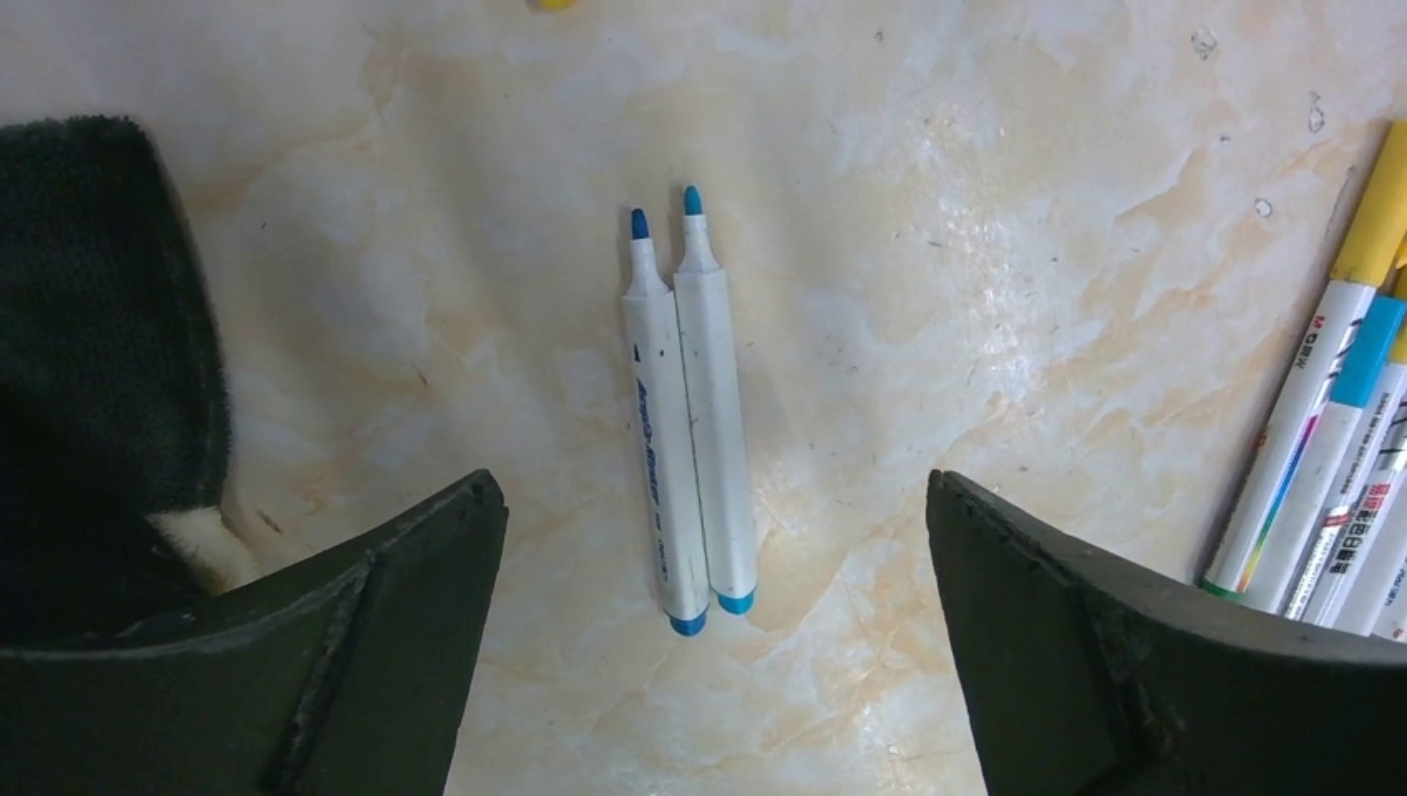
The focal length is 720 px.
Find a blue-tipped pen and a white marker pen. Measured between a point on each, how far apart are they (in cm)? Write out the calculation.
Blue-tipped pen: at (637, 214), depth ~ 17.0 cm
White marker pen: at (701, 281), depth ~ 16.9 cm
Offset across the image ~ 2.2 cm
Depth offset = 17.0 - 16.9 = 0.1 cm
Distance = sqrt(offset across the image**2 + depth offset**2) = sqrt(2.2**2 + 0.1**2) = 2.2 cm
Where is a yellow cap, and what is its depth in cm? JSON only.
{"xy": [1351, 272], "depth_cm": 18.9}
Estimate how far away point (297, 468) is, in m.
0.179
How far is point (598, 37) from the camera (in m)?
0.161
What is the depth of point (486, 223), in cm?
16.9
